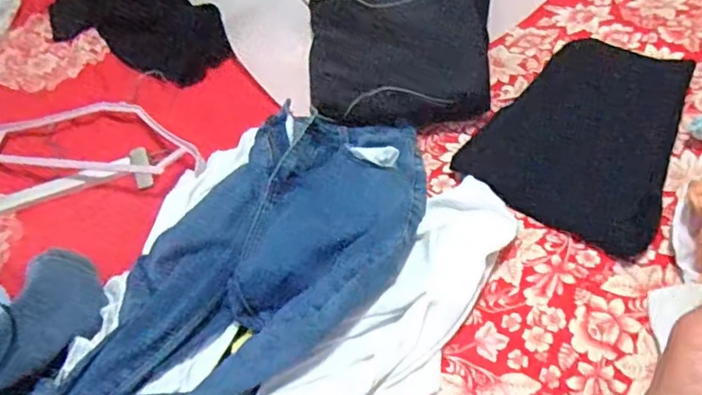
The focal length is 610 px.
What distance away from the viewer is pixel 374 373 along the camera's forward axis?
23.97 inches

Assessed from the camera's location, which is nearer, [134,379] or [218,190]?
[134,379]

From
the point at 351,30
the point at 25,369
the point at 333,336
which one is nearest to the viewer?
the point at 333,336

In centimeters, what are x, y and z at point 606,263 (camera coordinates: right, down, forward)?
(28.4, 7.4, 65.1)

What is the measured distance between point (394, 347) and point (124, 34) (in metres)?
0.756

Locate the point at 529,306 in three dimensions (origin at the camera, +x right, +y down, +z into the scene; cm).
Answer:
(19.4, 11.8, 64.8)

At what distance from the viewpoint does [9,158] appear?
38.65 inches

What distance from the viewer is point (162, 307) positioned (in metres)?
0.662

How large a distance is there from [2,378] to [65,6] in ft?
2.513

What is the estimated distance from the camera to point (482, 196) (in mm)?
732

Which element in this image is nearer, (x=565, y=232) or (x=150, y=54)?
(x=565, y=232)

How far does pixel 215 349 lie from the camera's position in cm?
67.6

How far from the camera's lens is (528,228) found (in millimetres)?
699

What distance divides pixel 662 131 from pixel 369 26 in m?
0.440

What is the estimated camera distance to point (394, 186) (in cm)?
73.3

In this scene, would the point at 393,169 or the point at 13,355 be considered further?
the point at 393,169

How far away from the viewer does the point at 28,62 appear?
3.589 feet

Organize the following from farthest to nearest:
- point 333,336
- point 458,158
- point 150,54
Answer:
point 150,54, point 458,158, point 333,336

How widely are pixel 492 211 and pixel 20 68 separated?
830mm

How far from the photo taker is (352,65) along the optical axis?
2.866ft

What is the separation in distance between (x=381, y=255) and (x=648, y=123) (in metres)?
0.374

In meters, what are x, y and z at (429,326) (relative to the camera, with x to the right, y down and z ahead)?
(0.083, 0.133, 0.637)

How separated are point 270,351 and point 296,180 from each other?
0.676 ft
